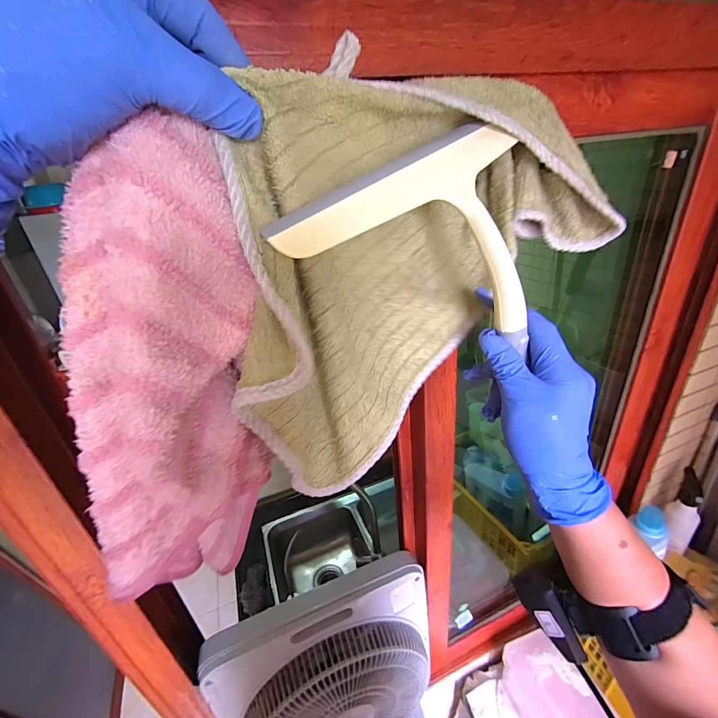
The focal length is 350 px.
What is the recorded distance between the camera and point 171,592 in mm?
512

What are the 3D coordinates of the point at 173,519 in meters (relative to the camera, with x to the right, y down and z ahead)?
(-0.111, 0.096, 0.211)

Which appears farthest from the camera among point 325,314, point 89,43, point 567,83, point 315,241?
point 567,83

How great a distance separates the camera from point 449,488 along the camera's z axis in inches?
21.34

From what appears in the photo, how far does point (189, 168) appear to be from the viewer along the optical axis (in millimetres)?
153

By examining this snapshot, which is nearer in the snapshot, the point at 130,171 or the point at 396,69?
the point at 130,171

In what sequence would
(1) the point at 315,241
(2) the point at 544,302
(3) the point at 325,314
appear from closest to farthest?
(1) the point at 315,241 → (3) the point at 325,314 → (2) the point at 544,302

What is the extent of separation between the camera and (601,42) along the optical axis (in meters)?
0.34

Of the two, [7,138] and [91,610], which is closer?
[7,138]

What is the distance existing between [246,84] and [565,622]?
412mm

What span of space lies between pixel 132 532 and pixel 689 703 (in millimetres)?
364

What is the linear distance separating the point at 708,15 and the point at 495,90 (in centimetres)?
36.6

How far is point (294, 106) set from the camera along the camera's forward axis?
6.75 inches

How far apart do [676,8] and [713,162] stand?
0.22 meters

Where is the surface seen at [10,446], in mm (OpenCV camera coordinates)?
(-283, 71, 284)

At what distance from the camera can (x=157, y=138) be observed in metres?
0.15

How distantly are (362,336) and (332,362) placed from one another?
37 mm

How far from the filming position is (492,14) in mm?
292

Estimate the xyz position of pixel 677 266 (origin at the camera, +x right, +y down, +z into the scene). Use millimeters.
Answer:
(492, -143, 541)

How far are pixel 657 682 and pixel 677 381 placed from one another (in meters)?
0.63

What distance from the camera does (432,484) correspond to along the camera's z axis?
0.51 metres

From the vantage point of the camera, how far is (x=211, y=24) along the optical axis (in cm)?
14.4

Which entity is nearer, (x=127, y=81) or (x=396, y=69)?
(x=127, y=81)
